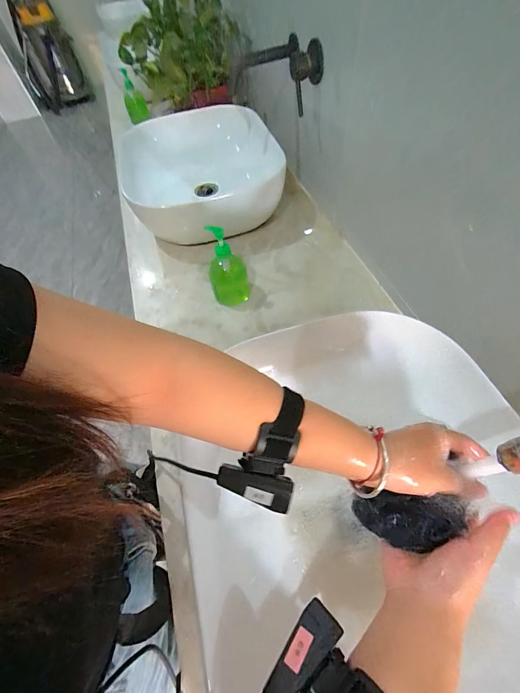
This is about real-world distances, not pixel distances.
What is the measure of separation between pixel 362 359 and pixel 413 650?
334mm

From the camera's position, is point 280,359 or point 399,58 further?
point 399,58

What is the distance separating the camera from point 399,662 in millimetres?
207

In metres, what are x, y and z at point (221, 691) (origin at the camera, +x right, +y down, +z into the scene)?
(-0.033, 0.297, 0.262)

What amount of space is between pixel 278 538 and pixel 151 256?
0.67 meters

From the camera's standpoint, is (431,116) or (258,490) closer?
(258,490)

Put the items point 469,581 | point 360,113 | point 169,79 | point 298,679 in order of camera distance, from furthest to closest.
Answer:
1. point 169,79
2. point 360,113
3. point 469,581
4. point 298,679

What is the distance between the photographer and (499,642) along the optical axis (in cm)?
32.0

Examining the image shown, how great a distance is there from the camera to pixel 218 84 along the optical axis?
0.83 meters

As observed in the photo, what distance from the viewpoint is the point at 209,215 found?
0.68 metres

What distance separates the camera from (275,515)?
1.336 feet

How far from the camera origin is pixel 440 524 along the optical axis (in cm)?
27.4

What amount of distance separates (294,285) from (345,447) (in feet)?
1.55

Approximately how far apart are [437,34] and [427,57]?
0.04 meters

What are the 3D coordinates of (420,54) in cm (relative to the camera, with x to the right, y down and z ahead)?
(32.0, -58.3, 60.8)

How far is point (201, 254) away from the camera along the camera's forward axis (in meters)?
0.77

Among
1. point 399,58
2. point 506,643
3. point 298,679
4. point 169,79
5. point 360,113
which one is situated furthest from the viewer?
point 169,79

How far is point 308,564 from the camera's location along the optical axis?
0.38m

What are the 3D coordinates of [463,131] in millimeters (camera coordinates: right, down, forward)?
(491, -518, 736)

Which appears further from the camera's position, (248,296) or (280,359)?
(248,296)

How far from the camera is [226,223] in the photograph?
71.9 cm

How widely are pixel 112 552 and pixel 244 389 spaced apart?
0.23m

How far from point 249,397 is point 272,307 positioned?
0.42 metres
